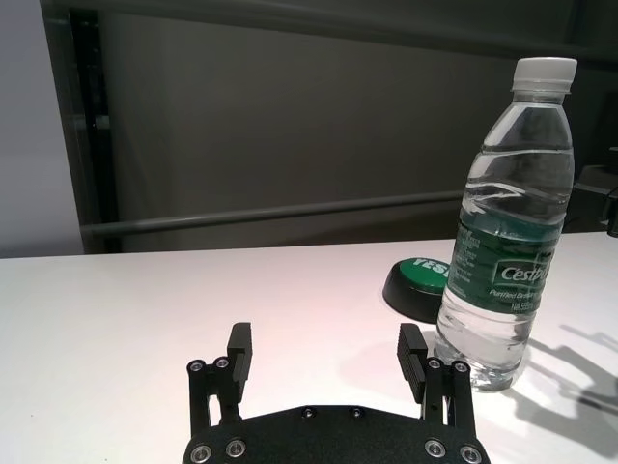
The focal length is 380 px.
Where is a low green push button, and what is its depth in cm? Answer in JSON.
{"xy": [415, 285], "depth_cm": 36.3}
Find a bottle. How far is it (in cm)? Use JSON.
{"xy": [519, 178], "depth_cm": 23.0}
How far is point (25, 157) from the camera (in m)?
0.422
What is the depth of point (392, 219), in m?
1.157
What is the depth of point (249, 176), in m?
0.937
